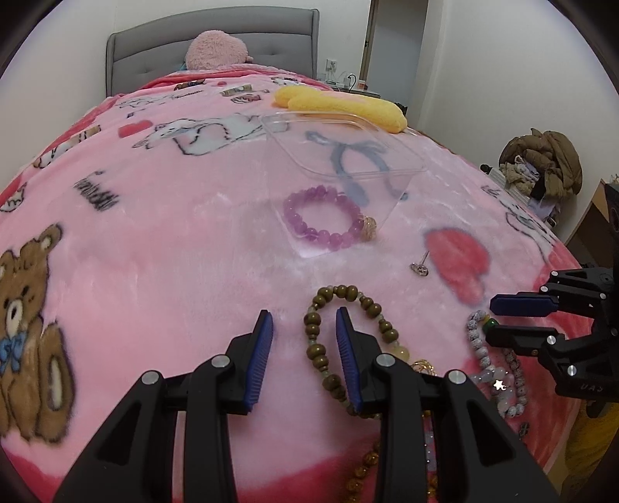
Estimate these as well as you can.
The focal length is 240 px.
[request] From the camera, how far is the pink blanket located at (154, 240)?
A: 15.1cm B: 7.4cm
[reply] A
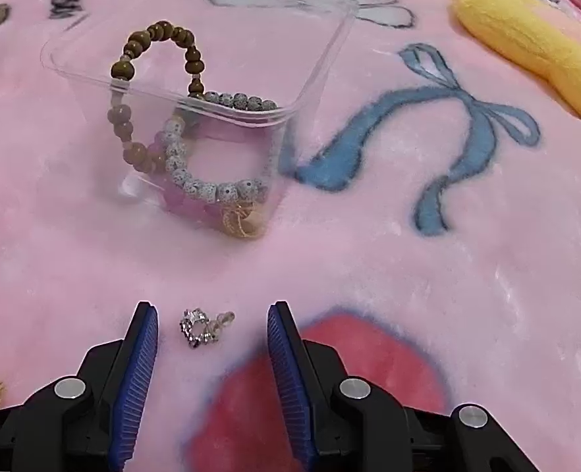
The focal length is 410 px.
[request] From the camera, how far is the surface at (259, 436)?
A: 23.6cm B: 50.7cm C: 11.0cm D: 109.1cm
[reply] C
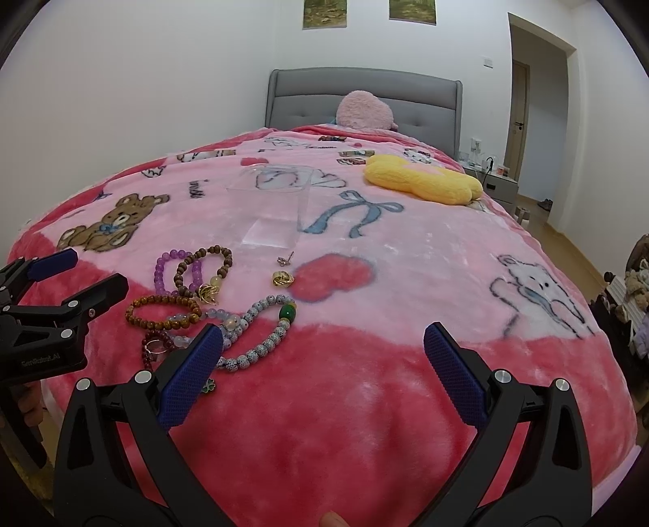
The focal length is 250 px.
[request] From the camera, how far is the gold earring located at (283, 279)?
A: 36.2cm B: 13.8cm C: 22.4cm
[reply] C
